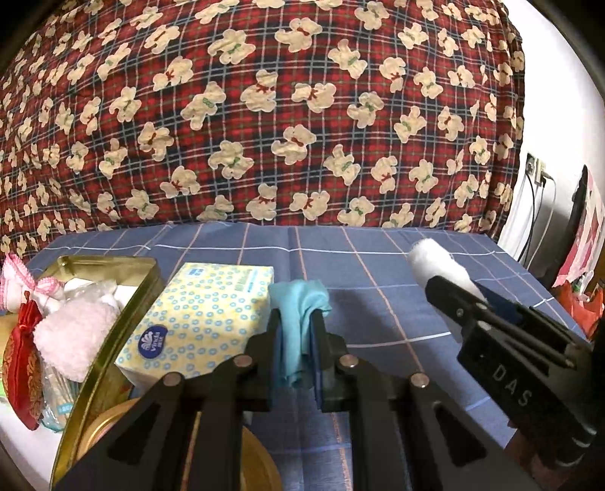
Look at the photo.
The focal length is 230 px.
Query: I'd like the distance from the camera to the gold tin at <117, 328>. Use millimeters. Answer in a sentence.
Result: Relative to the camera, the gold tin at <117, 328> sits at a depth of 127 millimeters.
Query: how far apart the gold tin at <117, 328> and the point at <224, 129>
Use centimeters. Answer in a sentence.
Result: Measured in 3D, the distance from the gold tin at <117, 328> to the point at <224, 129> is 32.8 centimeters.
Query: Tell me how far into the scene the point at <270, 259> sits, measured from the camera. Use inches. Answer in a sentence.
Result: Measured from the camera, the point at <270, 259> is 12.7 inches away.
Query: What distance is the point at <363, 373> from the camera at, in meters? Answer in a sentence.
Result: The depth of the point at <363, 373> is 0.068 meters.
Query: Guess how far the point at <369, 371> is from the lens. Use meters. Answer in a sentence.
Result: In this image, the depth of the point at <369, 371> is roughly 0.069 meters.
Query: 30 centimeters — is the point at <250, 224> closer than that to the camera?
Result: no
